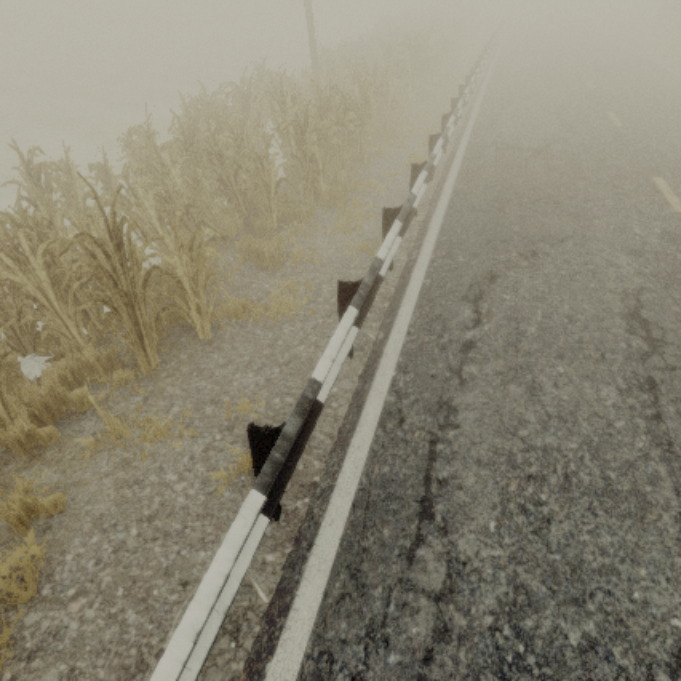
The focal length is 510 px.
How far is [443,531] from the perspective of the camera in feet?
11.7

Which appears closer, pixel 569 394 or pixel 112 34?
pixel 569 394

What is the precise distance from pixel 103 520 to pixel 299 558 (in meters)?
1.58

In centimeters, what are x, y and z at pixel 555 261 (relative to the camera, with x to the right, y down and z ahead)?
(281, -105, 656)

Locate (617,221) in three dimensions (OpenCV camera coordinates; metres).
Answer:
(4.16, -1.80, 7.46)

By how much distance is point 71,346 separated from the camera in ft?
18.7

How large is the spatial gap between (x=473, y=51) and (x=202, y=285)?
30.9 m

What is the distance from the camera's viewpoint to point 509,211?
317 inches

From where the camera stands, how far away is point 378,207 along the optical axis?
356 inches

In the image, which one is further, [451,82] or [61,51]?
[61,51]

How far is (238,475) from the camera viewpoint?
14.1 feet

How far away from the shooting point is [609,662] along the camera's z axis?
9.41 ft

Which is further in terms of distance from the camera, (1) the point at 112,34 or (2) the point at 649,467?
(1) the point at 112,34

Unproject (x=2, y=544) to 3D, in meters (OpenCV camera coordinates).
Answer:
(-2.44, 1.45, 3.89)

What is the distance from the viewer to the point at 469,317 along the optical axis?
18.6ft

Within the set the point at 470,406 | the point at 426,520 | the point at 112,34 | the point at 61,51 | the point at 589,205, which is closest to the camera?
the point at 426,520

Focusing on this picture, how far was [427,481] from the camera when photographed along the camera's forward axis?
392 centimetres

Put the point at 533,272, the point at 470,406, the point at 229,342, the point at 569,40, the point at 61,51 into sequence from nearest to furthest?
1. the point at 470,406
2. the point at 229,342
3. the point at 533,272
4. the point at 569,40
5. the point at 61,51

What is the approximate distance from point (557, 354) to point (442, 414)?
4.75 ft

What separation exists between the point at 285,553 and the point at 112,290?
2.85 meters

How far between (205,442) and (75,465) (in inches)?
41.8

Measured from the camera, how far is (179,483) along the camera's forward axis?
425cm

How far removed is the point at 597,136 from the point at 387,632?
39.3 feet
